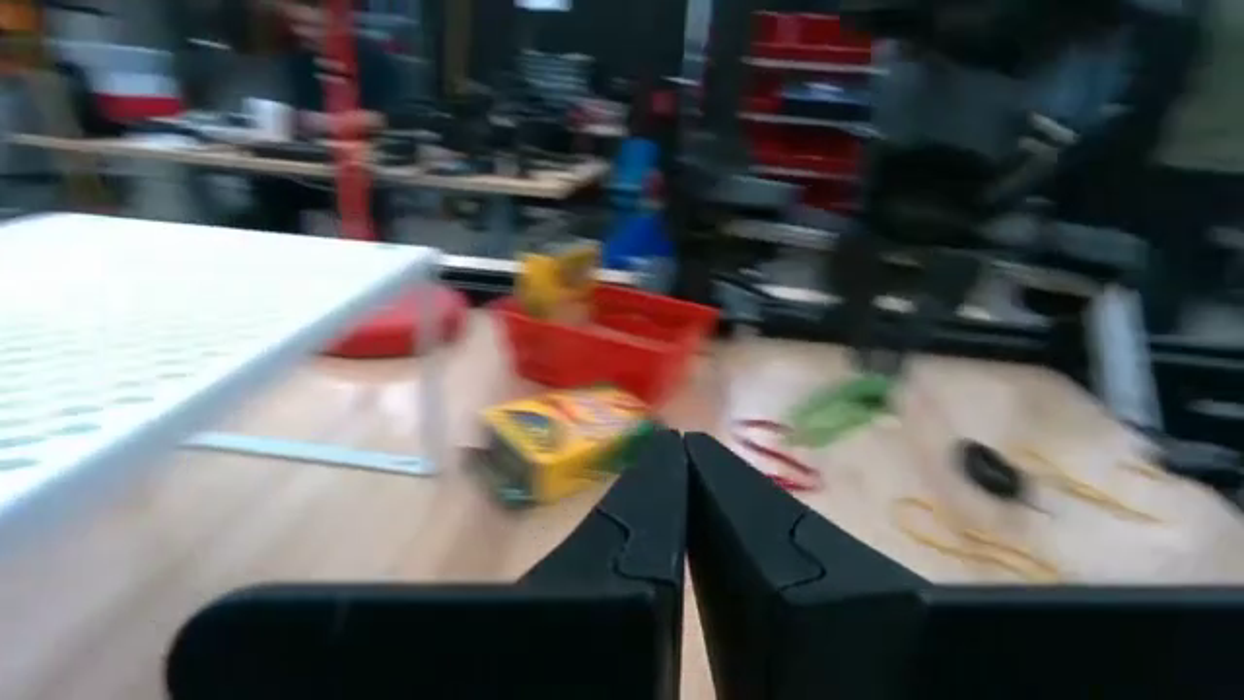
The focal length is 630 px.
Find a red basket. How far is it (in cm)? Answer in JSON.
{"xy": [568, 358], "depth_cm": 47.8}
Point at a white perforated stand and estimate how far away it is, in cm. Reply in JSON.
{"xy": [162, 314], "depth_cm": 23.1}
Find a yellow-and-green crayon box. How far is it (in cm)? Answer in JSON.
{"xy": [564, 434], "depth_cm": 38.5}
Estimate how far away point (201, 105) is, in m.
2.255
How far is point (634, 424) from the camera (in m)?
0.399
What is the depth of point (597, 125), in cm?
250.3
